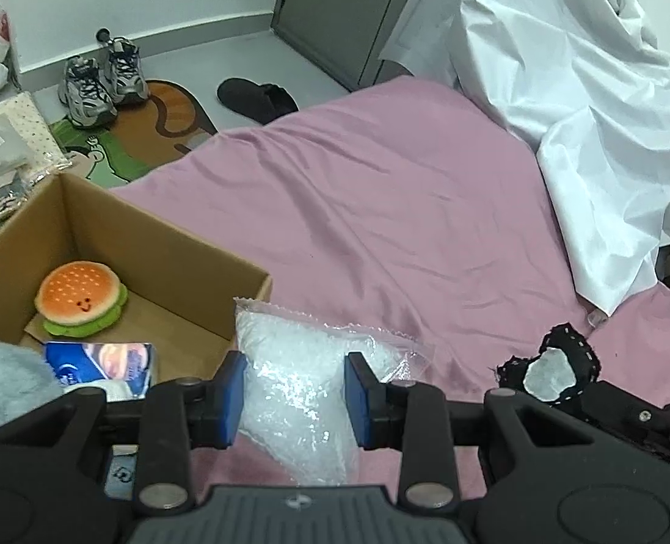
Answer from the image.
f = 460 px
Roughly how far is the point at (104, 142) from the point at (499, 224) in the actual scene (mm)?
Looks like 909 mm.
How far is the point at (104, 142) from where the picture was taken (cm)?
Maybe 95.1 cm.
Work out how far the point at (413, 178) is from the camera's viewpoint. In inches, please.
Roughly 17.8 in from the viewpoint.
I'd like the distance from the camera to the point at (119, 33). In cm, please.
Estimated at 108.3 cm.
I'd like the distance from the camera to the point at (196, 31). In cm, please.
It's about 125.8 cm away.
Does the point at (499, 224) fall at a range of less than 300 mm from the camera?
nope
